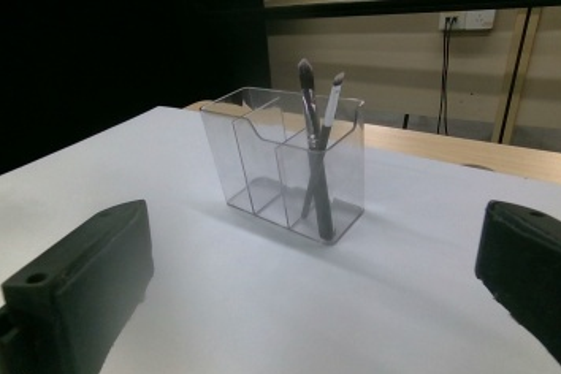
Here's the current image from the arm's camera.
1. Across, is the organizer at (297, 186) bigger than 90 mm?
Yes
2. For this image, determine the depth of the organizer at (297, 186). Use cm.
Around 25.7 cm.
